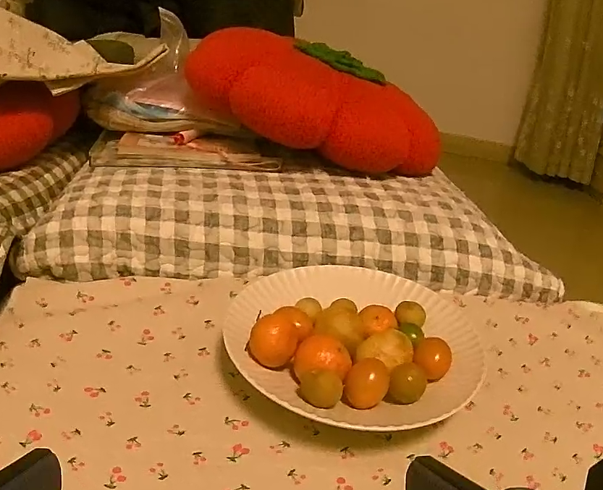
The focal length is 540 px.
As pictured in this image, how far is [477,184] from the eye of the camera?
220.2 cm

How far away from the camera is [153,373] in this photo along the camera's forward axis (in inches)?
16.38

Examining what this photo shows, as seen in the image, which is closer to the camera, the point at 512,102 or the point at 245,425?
the point at 245,425

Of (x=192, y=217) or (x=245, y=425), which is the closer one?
(x=245, y=425)

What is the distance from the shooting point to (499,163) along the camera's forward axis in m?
2.547

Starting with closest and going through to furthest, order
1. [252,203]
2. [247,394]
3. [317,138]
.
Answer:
[247,394]
[252,203]
[317,138]

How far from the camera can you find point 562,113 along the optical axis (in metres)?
2.193

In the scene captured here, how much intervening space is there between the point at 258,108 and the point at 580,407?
47.2cm

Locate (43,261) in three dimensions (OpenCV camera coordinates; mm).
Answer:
(-262, 11, 507)

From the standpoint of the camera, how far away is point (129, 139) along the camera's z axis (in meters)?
0.699

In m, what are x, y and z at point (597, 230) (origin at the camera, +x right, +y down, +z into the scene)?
(1.209, -0.103, 1.967)

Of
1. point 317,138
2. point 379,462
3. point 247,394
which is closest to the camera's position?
point 379,462

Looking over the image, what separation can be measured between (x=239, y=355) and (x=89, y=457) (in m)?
0.131

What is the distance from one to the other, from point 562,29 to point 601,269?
3.605 ft

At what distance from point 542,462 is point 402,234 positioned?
0.945 ft

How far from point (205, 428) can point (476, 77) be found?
2.419 meters

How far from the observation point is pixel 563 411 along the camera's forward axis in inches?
16.96

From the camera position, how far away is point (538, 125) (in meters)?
2.282

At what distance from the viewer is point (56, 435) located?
1.122 feet

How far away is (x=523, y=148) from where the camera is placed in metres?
2.398

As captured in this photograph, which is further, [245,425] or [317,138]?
[317,138]

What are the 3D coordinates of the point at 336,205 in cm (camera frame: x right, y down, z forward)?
(3.9, -4.4, 59.6)

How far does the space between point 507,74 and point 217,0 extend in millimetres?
1754
